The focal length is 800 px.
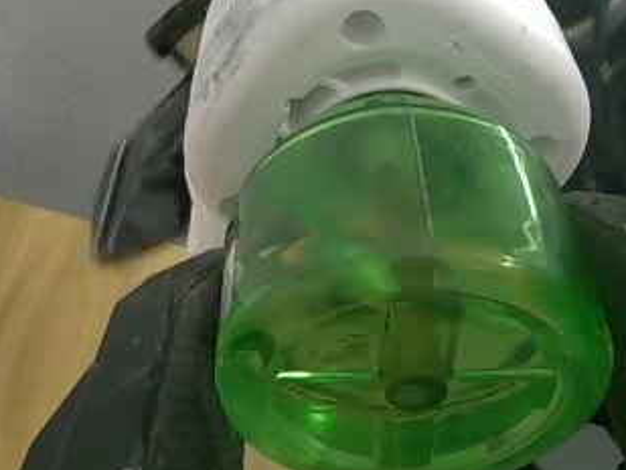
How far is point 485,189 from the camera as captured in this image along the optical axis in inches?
3.31

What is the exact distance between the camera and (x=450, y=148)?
88 mm

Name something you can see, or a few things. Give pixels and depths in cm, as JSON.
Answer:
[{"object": "heater", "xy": [379, 5], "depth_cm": 9.8}]

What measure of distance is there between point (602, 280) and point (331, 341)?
0.099 feet

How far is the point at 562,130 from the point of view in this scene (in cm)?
10.8

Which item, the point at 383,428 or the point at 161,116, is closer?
the point at 383,428

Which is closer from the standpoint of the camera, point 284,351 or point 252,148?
point 284,351

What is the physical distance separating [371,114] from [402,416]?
3.5cm

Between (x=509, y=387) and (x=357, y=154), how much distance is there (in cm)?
3.1

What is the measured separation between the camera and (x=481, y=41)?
10.0 centimetres

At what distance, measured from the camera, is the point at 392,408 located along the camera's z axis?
88 mm

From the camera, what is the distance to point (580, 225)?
89 millimetres

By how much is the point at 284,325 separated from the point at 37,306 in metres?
0.447

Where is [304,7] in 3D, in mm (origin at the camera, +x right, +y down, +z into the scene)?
(-1, -29, 99)

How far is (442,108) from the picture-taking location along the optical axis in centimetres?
9.4

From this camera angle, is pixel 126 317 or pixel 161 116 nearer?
pixel 126 317

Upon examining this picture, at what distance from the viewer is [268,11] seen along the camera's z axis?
10.3 centimetres

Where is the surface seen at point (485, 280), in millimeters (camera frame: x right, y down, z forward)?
(17, 4, 76)
